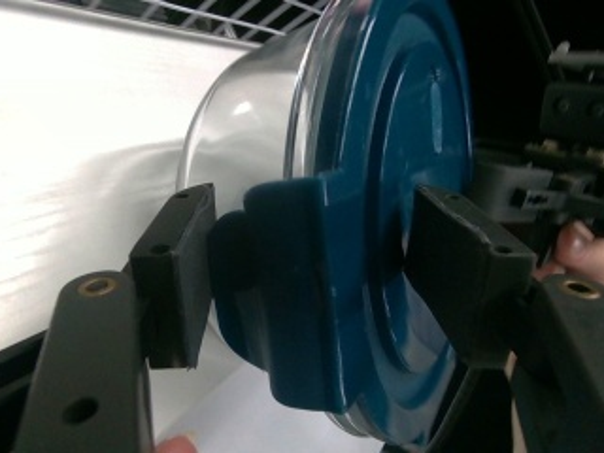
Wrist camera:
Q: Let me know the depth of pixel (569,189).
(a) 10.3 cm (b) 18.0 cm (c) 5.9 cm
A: b
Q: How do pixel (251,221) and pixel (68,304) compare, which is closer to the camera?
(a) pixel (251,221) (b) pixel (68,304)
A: b
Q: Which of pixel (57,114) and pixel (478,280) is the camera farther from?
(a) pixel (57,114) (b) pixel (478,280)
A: a
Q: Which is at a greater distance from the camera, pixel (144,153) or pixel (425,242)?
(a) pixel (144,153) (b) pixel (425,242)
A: a
